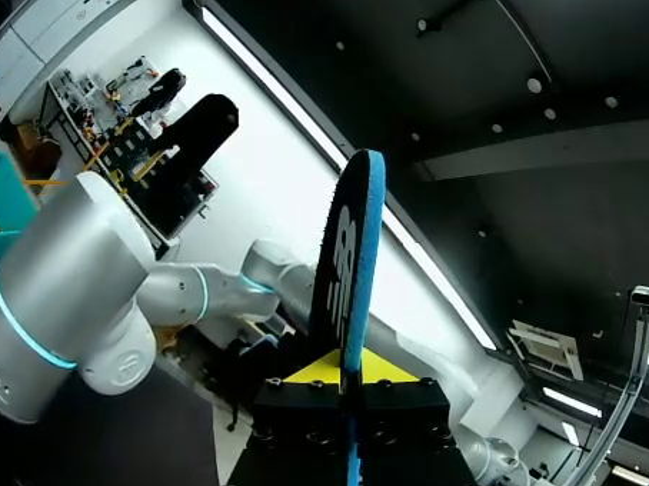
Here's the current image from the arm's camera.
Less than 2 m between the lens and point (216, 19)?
No.
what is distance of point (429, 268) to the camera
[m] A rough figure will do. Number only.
3.6
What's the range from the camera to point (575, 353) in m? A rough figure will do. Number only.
2.3
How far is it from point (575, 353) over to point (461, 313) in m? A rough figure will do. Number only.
1.8
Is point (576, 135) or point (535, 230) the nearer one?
point (576, 135)
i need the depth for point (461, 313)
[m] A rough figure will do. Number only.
3.9
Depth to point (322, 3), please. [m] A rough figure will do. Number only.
2.5
